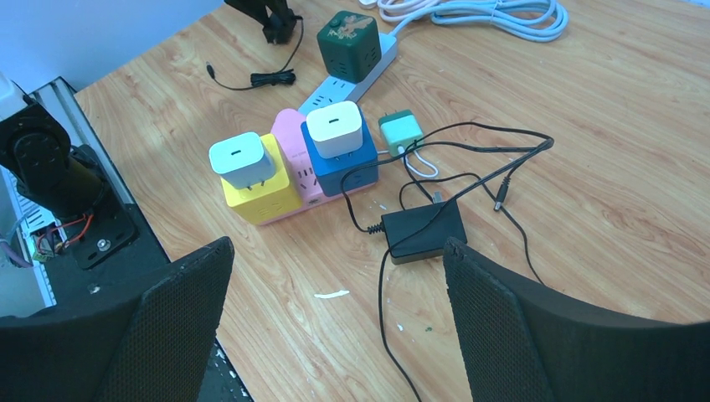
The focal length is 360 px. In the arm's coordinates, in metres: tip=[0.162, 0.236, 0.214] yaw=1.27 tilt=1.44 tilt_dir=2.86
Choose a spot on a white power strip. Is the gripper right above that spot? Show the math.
White power strip: at (336, 91)
Spot straight below the gripper: (379, 343)
Error right in the picture ≈ -0.041 m
Error up in the picture ≈ 0.292 m
Picture right, in the arm's axes = (cos(yaw), sin(yaw)) = (cos(1.27), sin(1.27)) = (0.296, 0.955)
Picture up, in the arm's axes = (-sin(yaw), cos(yaw)) = (-0.955, 0.296)
Move = error right · picture right + error up · picture up = -0.041 · (0.296, 0.955) + 0.292 · (-0.955, 0.296) = (-0.291, 0.047) m
Target = tip + move = (0.162, 0.236) + (-0.291, 0.047) = (-0.129, 0.283) m
Length of the move = √((-0.291)² + 0.047²) = 0.295 m
Lined up (within 0.02 m)? 0.295 ≥ 0.02, so no
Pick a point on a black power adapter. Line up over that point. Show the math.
Black power adapter: at (422, 247)
Spot straight below the gripper: (379, 343)
Error right in the picture ≈ 0.044 m
Error up in the picture ≈ 0.075 m
Picture right, in the arm's axes = (cos(yaw), sin(yaw)) = (cos(1.27), sin(1.27)) = (0.296, 0.955)
Picture up, in the arm's axes = (-sin(yaw), cos(yaw)) = (-0.955, 0.296)
Move = error right · picture right + error up · picture up = 0.044 · (0.296, 0.955) + 0.075 · (-0.955, 0.296) = (-0.059, 0.064) m
Target = tip + move = (0.162, 0.236) + (-0.059, 0.064) = (0.103, 0.300) m
Length of the move = √((-0.059)² + 0.064²) = 0.087 m
Lined up already (within 0.02 m)? 0.087 ≥ 0.02, so no
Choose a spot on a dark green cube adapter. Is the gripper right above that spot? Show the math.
Dark green cube adapter: at (348, 37)
Spot straight below the gripper: (379, 343)
Error right in the picture ≈ -0.016 m
Error up in the picture ≈ 0.310 m
Picture right, in the arm's axes = (cos(yaw), sin(yaw)) = (cos(1.27), sin(1.27)) = (0.296, 0.955)
Picture up, in the arm's axes = (-sin(yaw), cos(yaw)) = (-0.955, 0.296)
Move = error right · picture right + error up · picture up = -0.016 · (0.296, 0.955) + 0.310 · (-0.955, 0.296) = (-0.301, 0.076) m
Target = tip + move = (0.162, 0.236) + (-0.301, 0.076) = (-0.139, 0.312) m
Length of the move = √((-0.301)² + 0.076²) = 0.310 m
Lined up (within 0.02 m)? 0.310 ≥ 0.02, so no
